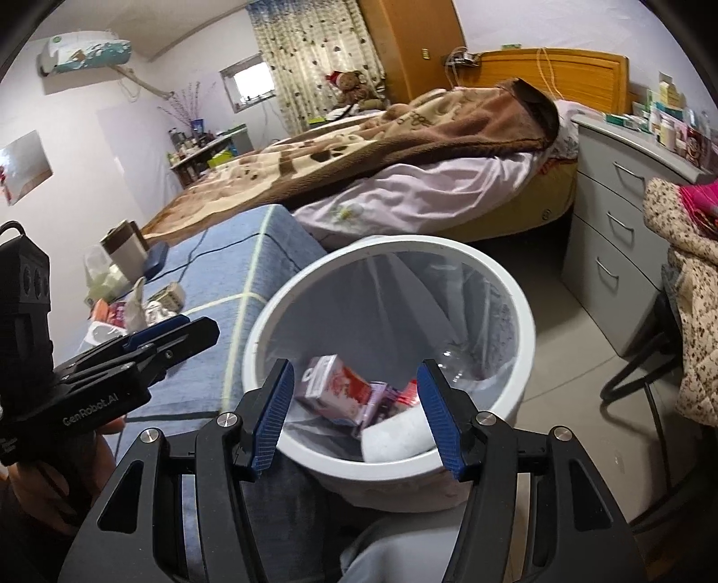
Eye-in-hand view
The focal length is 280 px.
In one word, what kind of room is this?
Bedroom
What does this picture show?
A black gripper with blue pads is held in front of a white, lined bin with some rubbish in it, with a table, a bed and grey drawers around it.
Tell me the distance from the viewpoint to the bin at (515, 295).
Estimated at 19.4 cm.
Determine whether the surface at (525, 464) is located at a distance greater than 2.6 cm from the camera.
Yes.
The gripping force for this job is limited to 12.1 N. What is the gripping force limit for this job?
The gripping force limit is 12.1 N.
